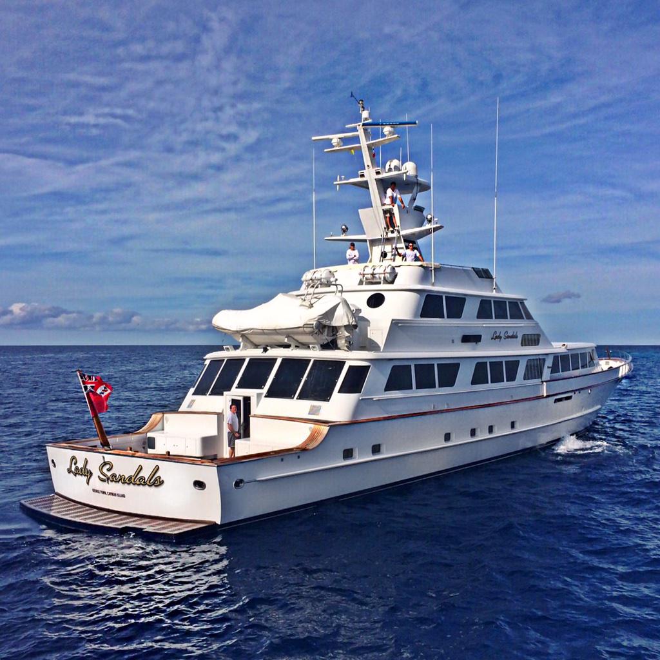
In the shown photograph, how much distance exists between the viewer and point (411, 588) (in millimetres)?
9328

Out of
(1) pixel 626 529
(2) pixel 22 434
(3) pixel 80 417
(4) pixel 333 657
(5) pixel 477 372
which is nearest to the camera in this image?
(4) pixel 333 657

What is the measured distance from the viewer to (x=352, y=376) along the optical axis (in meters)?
13.6

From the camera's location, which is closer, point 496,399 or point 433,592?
point 433,592

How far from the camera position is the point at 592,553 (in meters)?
11.0

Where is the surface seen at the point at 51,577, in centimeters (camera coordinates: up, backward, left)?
(-413, -957, 463)

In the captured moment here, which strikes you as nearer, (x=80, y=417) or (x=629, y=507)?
(x=629, y=507)

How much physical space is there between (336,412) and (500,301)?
7.86 metres

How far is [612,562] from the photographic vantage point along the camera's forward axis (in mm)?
10594

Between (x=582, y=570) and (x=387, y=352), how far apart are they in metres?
6.33

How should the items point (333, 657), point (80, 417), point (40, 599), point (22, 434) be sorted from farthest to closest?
point (80, 417), point (22, 434), point (40, 599), point (333, 657)

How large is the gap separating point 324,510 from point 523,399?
27.5 ft

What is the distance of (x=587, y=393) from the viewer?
845 inches

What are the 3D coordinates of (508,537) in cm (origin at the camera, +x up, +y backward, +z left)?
(-420, -1159, -361)

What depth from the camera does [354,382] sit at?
44.3ft

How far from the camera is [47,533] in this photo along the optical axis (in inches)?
452

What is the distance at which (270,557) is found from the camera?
10273 mm

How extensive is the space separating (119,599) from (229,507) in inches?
99.3

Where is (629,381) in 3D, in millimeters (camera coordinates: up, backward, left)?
(-4574, -51281, -26726)

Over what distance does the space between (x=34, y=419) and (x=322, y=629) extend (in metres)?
25.1

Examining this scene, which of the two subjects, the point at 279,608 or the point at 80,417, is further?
the point at 80,417

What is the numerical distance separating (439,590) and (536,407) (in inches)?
411

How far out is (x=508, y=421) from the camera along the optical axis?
1730cm
